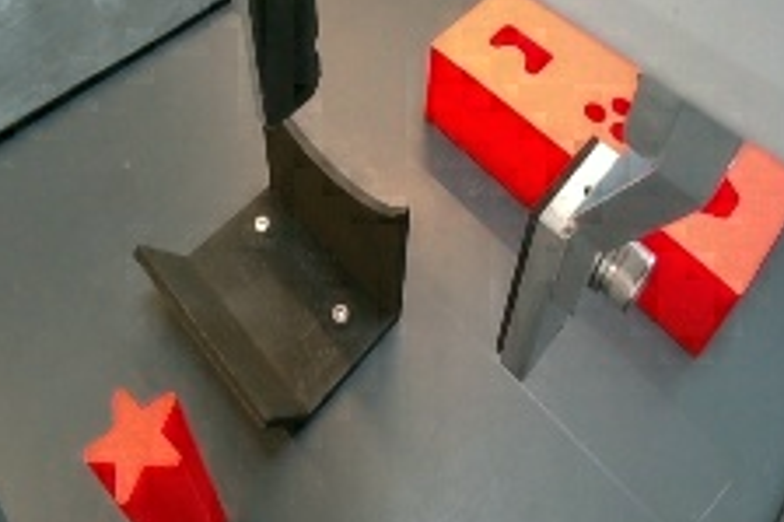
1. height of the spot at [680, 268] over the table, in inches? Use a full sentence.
The spot at [680, 268] is 1.5 inches above the table.
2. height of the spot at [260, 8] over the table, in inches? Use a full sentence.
Relative to the table, the height of the spot at [260, 8] is 7.8 inches.
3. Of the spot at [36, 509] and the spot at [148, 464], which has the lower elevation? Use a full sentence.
Of the spot at [36, 509] and the spot at [148, 464], the spot at [36, 509] is lower.
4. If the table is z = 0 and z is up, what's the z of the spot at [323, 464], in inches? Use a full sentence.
The spot at [323, 464] is 0.0 inches above the table.
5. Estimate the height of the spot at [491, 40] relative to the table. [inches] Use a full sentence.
Relative to the table, the height of the spot at [491, 40] is 1.9 inches.
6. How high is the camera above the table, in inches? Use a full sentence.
The lens's height over the table is 11.2 inches.
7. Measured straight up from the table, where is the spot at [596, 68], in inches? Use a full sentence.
Measured up from the table, the spot at [596, 68] is at 2.0 inches.
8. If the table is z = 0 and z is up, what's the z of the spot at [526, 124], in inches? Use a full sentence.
The spot at [526, 124] is 1.8 inches above the table.
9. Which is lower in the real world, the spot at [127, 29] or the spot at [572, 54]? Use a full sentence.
The one that's lower is the spot at [127, 29].
